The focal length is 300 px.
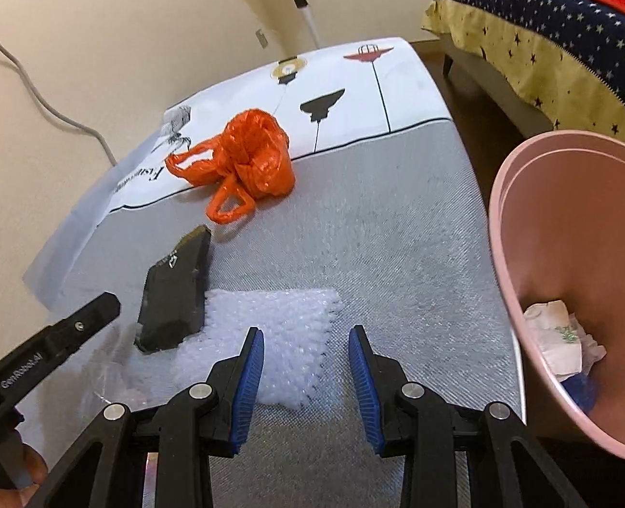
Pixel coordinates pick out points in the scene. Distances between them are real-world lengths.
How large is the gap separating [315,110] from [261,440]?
0.303 metres

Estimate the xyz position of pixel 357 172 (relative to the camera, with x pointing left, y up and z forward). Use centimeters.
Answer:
(-3.2, 5.9, 20.5)

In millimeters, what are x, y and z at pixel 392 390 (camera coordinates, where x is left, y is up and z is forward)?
(-24, -41, 80)

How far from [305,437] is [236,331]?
0.068 meters

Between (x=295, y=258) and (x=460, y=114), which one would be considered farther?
(x=460, y=114)

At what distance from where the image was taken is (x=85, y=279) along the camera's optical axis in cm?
27.3

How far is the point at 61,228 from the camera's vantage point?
1.009 ft

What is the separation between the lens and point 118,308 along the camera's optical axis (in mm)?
163

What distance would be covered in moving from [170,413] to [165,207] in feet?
0.893

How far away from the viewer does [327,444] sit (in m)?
0.105

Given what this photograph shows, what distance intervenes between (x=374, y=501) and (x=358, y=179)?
0.187 meters

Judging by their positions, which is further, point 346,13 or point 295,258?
point 346,13

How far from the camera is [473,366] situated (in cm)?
10.2

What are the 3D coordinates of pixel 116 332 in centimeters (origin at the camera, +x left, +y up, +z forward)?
(16.0, -6.3, 19.8)

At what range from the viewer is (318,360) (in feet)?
0.430

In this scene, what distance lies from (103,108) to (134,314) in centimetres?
41.2

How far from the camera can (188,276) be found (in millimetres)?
181

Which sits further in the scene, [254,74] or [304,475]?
[254,74]

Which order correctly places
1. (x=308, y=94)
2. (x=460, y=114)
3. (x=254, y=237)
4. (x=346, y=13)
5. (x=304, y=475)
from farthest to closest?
1. (x=346, y=13)
2. (x=460, y=114)
3. (x=308, y=94)
4. (x=254, y=237)
5. (x=304, y=475)

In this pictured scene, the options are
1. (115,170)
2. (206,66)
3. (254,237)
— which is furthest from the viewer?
(206,66)

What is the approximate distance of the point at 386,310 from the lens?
0.134 metres

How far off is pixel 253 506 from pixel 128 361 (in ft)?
0.455

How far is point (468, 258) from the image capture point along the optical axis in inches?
5.20
